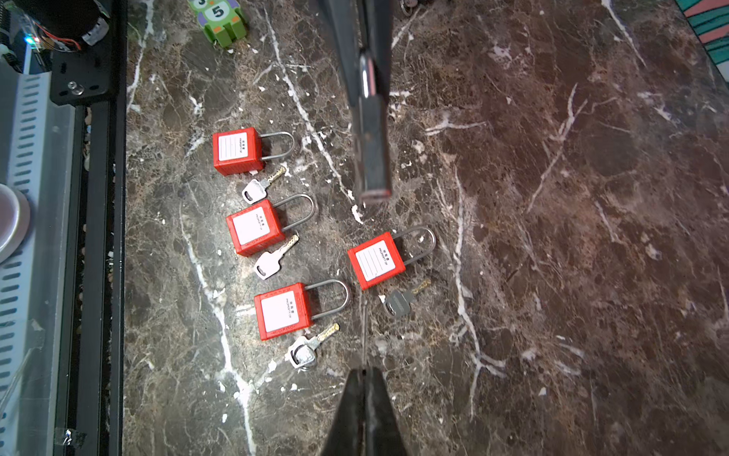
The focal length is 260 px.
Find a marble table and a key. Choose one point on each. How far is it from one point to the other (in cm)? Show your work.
Marble table: at (591, 236), depth ≈ 26.5 cm
Key: at (274, 258), depth ≈ 26.5 cm
Offset across the image ≈ 32.8 cm
Depth offset = 26.5 − 26.5 = 0.0 cm
Straight-line distance = √(offset across the image² + depth offset²) = √(32.8² + 0.0²) = 32.8 cm
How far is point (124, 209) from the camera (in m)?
0.283
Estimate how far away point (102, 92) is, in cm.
30.3
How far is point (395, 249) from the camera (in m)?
0.247
